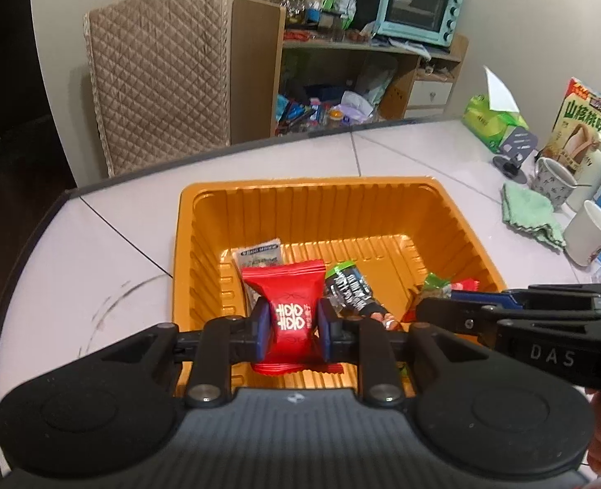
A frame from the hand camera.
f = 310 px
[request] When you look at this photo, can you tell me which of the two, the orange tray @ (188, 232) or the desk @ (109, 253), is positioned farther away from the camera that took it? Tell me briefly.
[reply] Probably the desk.
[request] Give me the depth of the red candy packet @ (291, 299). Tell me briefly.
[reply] 0.152 m or so.
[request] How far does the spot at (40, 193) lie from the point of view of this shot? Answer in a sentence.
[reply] I'd estimate 1.279 m.
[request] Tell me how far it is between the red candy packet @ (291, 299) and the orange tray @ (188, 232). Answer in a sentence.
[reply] I'd say 0.125 m.
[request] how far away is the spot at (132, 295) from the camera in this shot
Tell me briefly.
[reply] 0.263 m or so.
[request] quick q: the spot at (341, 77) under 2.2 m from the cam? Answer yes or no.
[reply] Yes
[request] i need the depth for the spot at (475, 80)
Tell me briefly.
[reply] Estimated at 1.055 m.
